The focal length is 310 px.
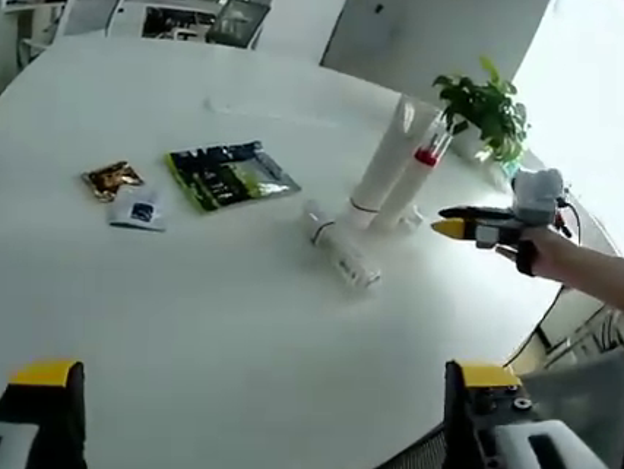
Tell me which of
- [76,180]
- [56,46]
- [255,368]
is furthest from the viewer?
[56,46]

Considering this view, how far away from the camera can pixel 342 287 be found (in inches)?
12.96

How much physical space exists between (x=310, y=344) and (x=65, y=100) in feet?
1.815

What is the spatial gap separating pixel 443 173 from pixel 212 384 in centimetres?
74.1

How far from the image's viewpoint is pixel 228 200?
351mm

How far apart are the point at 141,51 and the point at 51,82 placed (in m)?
0.319

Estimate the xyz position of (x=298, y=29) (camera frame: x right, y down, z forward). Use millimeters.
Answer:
(-63, -1959, 2499)

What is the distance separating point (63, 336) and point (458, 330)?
42.2 centimetres

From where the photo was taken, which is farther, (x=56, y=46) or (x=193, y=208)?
(x=56, y=46)

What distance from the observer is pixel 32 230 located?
211mm

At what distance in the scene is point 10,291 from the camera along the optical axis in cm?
16.4

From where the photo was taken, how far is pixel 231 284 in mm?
276

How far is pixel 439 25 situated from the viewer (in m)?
2.295

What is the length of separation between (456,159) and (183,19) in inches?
89.47

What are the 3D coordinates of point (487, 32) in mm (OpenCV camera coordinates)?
(1616, -1708, 1944)

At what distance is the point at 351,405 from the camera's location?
0.775 ft

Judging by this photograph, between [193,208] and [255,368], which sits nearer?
[255,368]

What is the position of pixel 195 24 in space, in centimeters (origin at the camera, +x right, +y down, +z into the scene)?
(-85.5, -165.2, 187.0)

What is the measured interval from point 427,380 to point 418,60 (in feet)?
10.200

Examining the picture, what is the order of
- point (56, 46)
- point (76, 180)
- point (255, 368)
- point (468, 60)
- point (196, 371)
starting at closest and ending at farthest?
point (196, 371) → point (255, 368) → point (76, 180) → point (56, 46) → point (468, 60)

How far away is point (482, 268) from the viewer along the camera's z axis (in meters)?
0.490

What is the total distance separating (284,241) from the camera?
0.343 metres

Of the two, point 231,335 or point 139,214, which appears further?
point 139,214
